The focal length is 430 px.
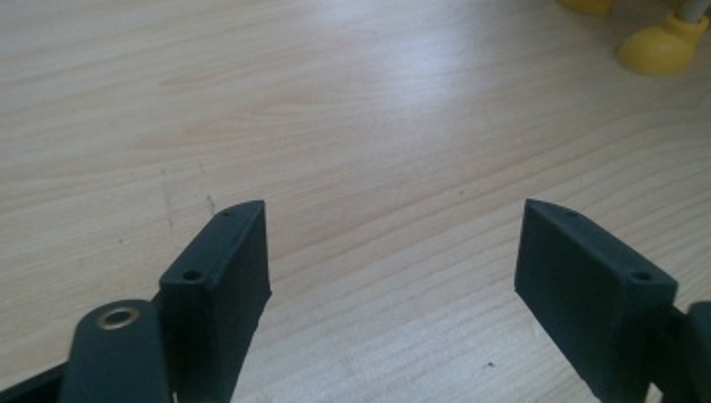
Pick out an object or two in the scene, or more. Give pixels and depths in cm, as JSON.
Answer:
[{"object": "yellow feet", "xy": [656, 48], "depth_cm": 27.8}]

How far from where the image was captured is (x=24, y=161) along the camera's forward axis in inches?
9.36

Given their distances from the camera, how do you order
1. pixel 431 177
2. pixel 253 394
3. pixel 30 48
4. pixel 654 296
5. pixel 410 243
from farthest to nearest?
pixel 30 48
pixel 431 177
pixel 410 243
pixel 253 394
pixel 654 296

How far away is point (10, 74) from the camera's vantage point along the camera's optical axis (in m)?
0.289

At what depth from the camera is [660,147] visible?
24.4 centimetres

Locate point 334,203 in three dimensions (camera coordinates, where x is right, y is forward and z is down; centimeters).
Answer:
(-1.1, 21.9, 0.1)

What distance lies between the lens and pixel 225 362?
74 mm

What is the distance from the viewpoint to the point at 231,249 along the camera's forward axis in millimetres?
79

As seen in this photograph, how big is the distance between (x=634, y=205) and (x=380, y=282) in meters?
0.137

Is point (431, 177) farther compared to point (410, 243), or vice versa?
point (431, 177)

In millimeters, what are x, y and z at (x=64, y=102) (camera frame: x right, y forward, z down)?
(-185, 270, -63)

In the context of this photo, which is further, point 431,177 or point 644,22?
point 644,22

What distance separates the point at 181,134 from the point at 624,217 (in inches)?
9.56

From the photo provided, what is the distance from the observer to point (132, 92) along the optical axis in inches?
10.87

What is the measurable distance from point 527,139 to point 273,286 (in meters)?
0.164

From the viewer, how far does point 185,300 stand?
0.225 feet

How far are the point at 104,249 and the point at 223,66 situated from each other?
0.150m

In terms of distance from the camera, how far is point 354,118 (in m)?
0.259
